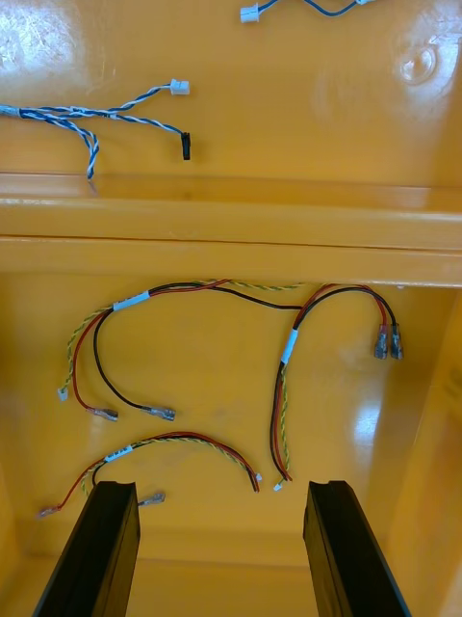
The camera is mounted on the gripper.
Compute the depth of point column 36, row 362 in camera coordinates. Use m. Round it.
0.24m
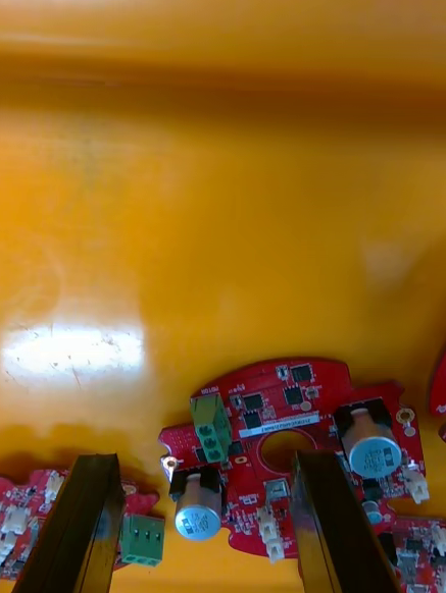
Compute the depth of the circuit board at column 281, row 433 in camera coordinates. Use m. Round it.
0.15m
